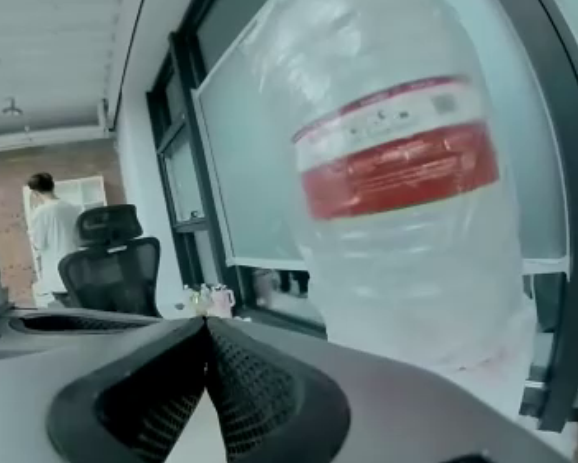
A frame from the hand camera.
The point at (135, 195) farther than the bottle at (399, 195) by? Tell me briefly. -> Approximately 198 cm.
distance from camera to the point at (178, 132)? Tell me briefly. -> The depth is 177 cm.
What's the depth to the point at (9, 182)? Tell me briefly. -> Close to 180 cm.
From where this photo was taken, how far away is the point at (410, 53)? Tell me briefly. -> Its depth is about 19 cm.
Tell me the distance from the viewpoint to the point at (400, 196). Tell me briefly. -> About 22 cm.
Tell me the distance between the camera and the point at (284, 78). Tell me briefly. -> 25 cm.
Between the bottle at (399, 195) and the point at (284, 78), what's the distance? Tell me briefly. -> Looks like 17 cm.
